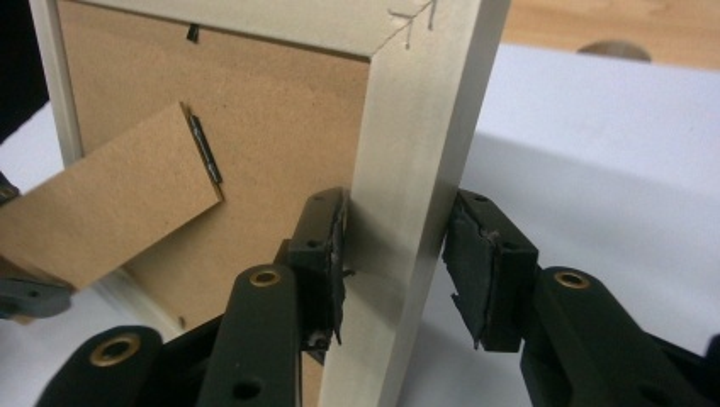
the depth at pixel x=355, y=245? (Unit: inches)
3.8 in
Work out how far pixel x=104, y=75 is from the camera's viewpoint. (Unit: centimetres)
20.3 cm
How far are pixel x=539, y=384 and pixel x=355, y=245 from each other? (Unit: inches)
2.0 in
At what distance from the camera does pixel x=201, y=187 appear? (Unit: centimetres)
16.4 cm
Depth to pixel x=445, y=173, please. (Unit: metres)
0.087 m
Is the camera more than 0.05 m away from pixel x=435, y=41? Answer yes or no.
yes
